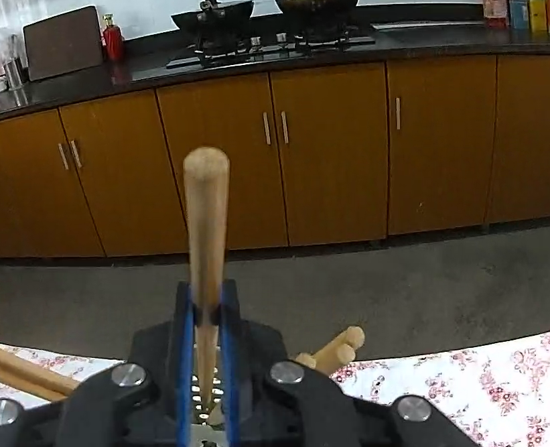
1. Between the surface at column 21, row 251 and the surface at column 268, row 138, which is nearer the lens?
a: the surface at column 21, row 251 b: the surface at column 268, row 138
b
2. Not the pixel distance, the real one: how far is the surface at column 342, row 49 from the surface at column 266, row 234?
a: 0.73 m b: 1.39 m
a
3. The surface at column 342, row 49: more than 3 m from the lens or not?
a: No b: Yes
a
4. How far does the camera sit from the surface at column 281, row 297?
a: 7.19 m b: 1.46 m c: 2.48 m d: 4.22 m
b
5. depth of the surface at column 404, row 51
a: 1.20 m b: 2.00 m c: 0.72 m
a
